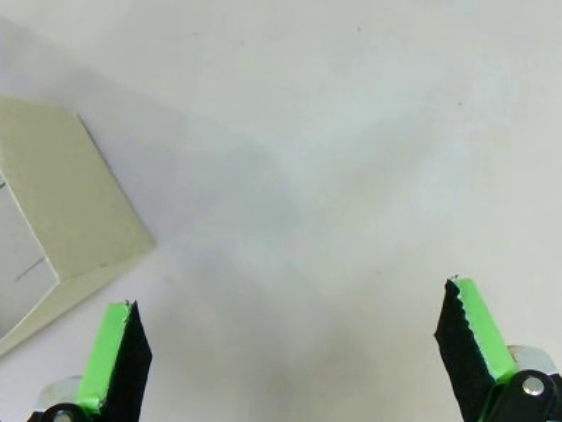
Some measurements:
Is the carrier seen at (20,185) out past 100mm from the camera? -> Yes.
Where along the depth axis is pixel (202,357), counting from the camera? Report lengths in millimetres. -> 244mm.
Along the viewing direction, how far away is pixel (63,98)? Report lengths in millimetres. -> 251mm.
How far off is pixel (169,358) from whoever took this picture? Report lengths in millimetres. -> 246mm.
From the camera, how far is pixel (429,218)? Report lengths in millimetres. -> 232mm.
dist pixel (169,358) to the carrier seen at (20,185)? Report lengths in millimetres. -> 122mm.
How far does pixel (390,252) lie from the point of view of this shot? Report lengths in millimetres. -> 234mm.
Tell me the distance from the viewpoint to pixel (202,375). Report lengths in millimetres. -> 244mm.
